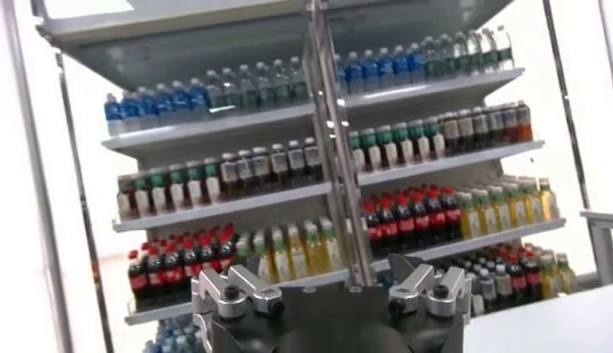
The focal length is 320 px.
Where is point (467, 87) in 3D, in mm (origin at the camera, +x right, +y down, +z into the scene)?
(724, -421, 1410)

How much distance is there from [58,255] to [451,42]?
7.615 feet

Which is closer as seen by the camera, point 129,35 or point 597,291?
point 597,291

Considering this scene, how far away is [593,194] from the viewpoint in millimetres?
2009

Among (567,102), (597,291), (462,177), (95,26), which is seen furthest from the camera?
(462,177)

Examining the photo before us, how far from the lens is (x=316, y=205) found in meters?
1.578

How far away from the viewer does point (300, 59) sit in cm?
139.9

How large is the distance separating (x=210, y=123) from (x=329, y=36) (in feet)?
1.872

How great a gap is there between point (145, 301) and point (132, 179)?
479 mm

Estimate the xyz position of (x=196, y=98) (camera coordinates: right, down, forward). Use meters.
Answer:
(-0.451, -0.342, 1.295)

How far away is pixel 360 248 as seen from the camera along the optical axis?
1174 millimetres

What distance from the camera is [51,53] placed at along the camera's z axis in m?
1.820

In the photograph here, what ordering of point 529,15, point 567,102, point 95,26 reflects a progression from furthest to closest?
point 529,15 → point 567,102 → point 95,26

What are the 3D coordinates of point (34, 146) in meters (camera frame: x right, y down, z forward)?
(-1.526, -0.198, 1.751)

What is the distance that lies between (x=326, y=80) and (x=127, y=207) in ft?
3.006

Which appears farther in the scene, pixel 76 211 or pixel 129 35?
pixel 76 211

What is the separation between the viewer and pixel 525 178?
1.416 metres

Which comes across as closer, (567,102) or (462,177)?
(567,102)

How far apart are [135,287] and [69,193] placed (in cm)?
95.9

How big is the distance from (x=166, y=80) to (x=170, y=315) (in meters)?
1.098

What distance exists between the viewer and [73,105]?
176.9 centimetres

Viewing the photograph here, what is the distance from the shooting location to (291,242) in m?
1.269

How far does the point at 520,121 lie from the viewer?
1388 mm
